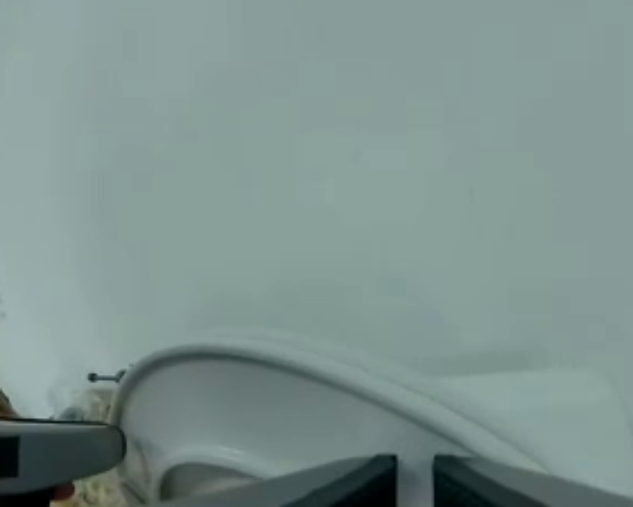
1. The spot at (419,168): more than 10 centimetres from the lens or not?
Yep
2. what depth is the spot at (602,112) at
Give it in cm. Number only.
19.9
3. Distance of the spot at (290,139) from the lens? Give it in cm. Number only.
35.1
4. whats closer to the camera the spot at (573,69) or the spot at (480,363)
spot at (573,69)
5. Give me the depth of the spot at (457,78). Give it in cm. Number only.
25.4
